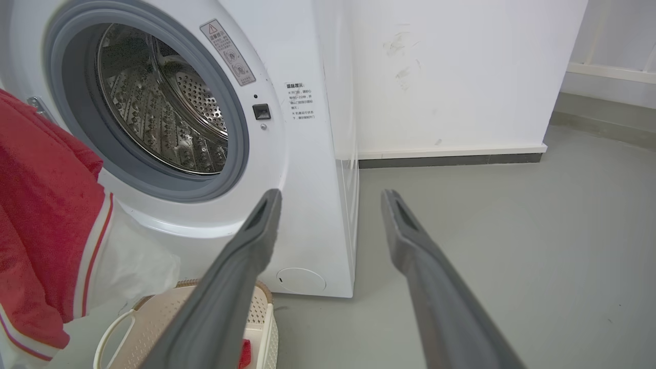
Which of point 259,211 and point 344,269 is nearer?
point 259,211

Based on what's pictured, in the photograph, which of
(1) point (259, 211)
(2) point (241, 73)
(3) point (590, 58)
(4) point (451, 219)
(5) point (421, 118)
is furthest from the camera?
(3) point (590, 58)

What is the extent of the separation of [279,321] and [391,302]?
264 millimetres

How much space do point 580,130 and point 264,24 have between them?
55.41 inches

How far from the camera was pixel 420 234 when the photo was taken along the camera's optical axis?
0.086m

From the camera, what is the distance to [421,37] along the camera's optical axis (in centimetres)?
75.9

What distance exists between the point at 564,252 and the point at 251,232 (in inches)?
33.13

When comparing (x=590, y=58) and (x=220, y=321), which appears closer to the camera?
(x=220, y=321)

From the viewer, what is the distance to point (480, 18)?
70.9 centimetres

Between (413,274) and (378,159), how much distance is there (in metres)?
0.969

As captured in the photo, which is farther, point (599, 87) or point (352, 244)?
point (599, 87)

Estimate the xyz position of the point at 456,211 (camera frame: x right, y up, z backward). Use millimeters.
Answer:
(412, -97, -786)

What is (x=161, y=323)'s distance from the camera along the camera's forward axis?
1.750ft

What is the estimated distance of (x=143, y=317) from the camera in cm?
49.9

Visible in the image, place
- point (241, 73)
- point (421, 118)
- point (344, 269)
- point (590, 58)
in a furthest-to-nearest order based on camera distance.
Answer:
point (590, 58), point (421, 118), point (344, 269), point (241, 73)

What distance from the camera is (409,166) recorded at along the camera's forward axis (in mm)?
1021

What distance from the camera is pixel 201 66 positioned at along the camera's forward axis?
1.063 ft

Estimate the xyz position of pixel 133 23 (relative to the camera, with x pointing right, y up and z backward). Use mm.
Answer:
(-237, 195, -304)

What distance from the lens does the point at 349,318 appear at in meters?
0.571

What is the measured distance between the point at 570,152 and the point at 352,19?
0.956 metres

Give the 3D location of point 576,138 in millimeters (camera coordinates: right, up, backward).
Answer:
(1040, 177, -1003)

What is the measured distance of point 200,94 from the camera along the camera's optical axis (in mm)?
771

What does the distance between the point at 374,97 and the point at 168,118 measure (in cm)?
65.7
